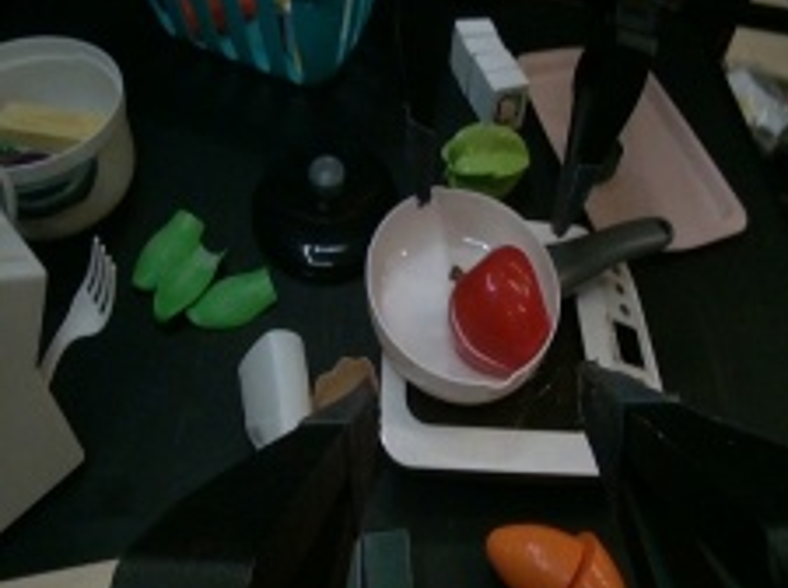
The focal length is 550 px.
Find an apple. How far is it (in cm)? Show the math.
Pixel: (499, 306)
Opposite edges: (453, 328), (546, 297)
Apparent span = sqrt((546 - 453)^2 + (328 - 297)^2) = 98 px
Actual span: about 5.3 cm
Depth = focal length * actual span / apparent span = 550 * 5.3 / 98 = 29.7 cm
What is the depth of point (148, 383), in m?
0.324
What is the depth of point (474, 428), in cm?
29.9
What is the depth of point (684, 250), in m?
0.451
